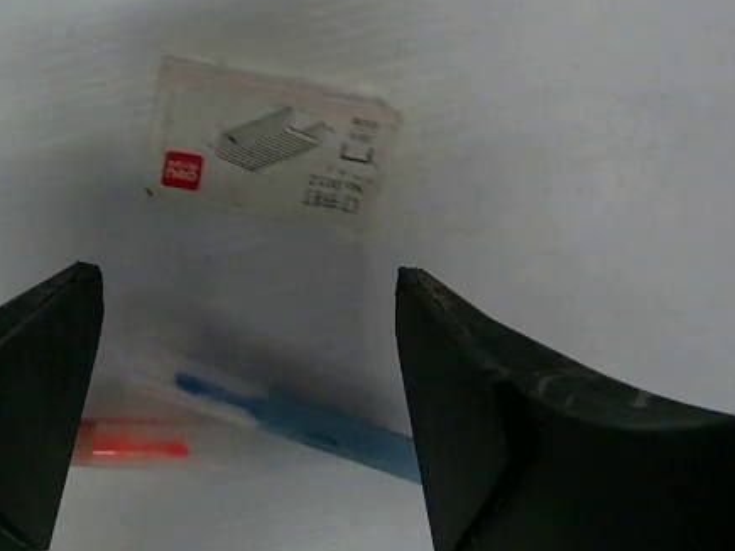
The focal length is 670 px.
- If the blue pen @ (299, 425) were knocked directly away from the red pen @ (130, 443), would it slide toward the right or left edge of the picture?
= right
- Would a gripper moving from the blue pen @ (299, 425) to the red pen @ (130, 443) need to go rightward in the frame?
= no
